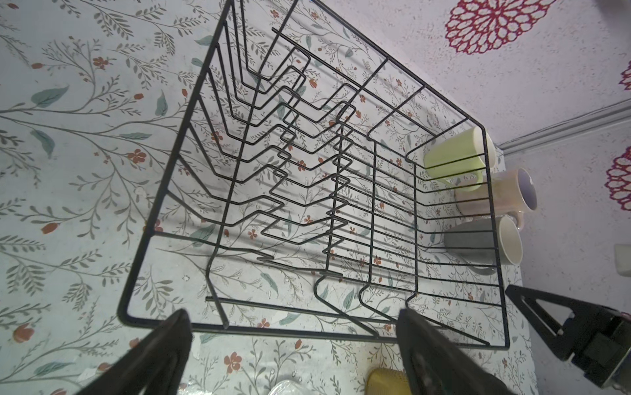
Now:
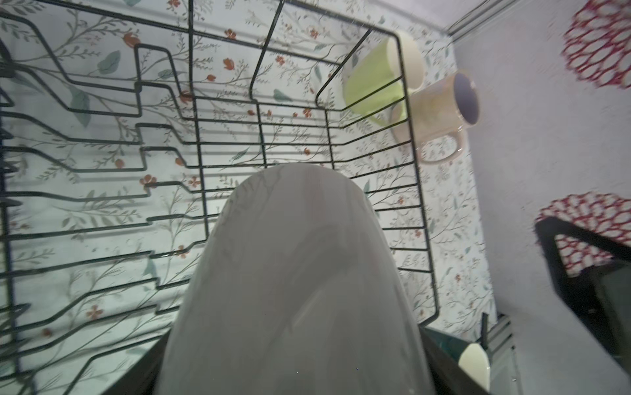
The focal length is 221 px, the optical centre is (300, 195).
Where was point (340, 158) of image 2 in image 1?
[421, 201]
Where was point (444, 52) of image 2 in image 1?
[498, 160]
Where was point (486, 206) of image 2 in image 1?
hidden
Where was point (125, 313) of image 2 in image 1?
[268, 244]
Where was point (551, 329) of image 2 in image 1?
out of view
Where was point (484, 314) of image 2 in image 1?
out of view
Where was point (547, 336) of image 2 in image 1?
out of view
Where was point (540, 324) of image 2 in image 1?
out of view
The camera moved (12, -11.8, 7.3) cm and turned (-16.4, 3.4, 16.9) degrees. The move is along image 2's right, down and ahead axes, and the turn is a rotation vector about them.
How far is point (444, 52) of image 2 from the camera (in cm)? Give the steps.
In image 1: (498, 160)
Lens distortion: small, but non-square pixels can throw off triangulation
Depth ~ 54.9 cm
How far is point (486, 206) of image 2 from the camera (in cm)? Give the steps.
In image 1: hidden, so can't triangulate
Depth ~ 61.5 cm
